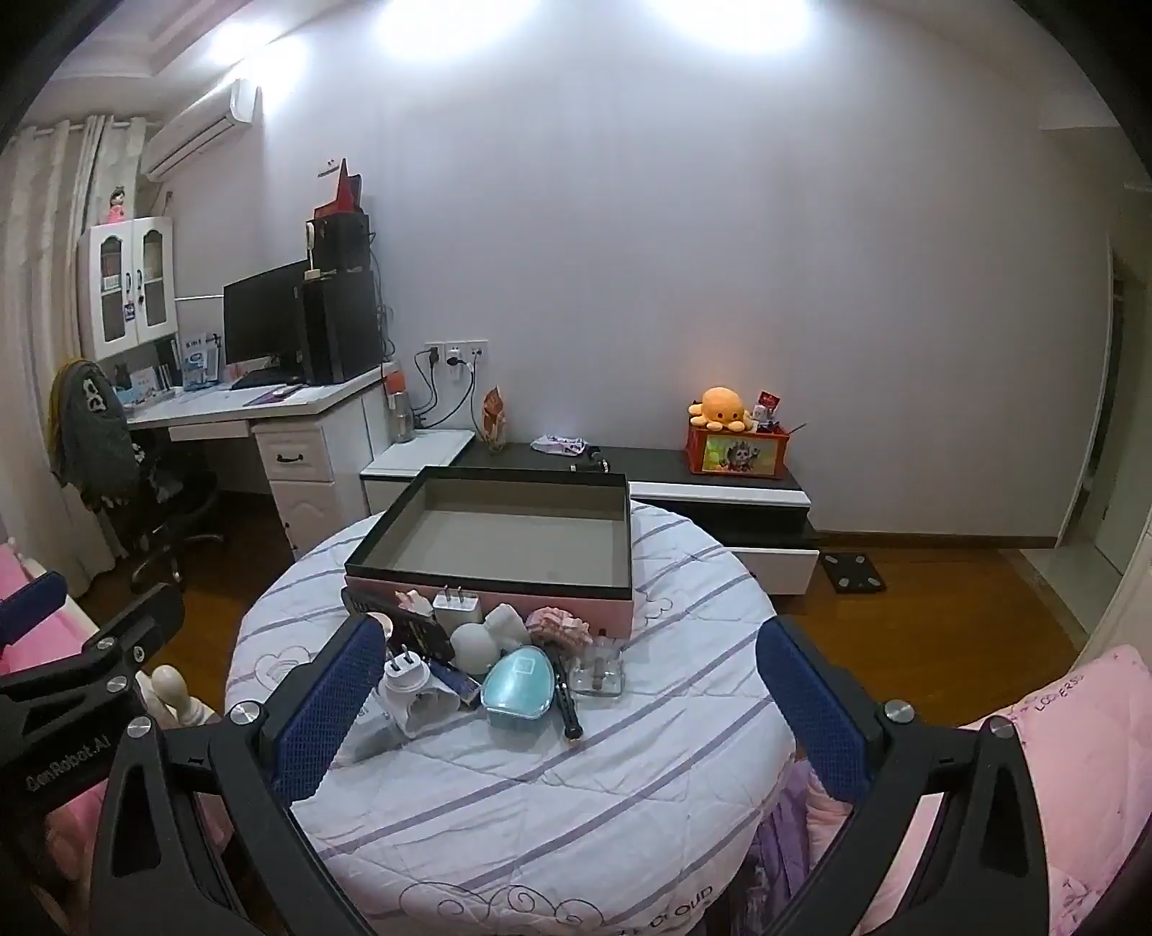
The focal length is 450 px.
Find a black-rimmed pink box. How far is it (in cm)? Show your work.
Location: (530, 541)
Edge pixels: (366, 537), (630, 557)
Apparent size = √((630 - 366)² + (557 - 537)²) = 265 px
Actual size ≈ 30.3 cm
Distance from the camera = focal length × actual size / apparent size = 450 × 30.3 / 265 = 51.5 cm
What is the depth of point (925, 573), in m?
1.485
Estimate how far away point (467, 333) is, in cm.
151.6
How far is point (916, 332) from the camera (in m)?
1.288
